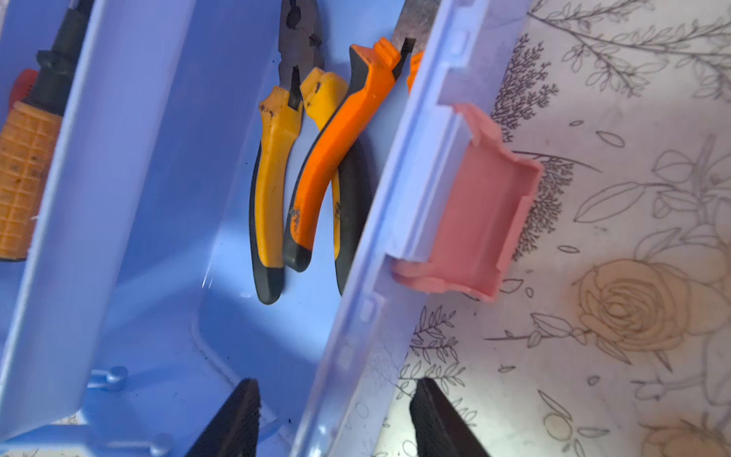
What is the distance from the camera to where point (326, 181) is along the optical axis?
5.61 inches

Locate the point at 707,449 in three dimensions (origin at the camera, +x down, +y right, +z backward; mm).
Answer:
(57, 93, -102)

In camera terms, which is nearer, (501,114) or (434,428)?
(434,428)

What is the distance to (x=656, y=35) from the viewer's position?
0.114 m

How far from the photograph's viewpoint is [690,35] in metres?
0.110

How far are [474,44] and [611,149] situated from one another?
0.073 m

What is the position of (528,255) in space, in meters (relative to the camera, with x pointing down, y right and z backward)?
(0.009, 0.059, -0.126)

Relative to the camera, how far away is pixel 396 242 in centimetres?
7.8

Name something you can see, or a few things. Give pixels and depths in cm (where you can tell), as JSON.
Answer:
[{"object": "pink latch", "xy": [471, 212]}, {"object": "screwdriver", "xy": [15, 171], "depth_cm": 12.9}]

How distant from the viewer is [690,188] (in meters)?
0.107

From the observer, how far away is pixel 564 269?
120 millimetres

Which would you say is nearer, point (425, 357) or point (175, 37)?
point (175, 37)

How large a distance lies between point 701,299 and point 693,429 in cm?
3.4

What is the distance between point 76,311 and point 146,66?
0.081 m

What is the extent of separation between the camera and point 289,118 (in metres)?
0.164

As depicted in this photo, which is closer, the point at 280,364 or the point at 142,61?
the point at 142,61

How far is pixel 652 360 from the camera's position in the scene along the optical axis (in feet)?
0.355

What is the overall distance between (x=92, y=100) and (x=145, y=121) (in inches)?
0.62
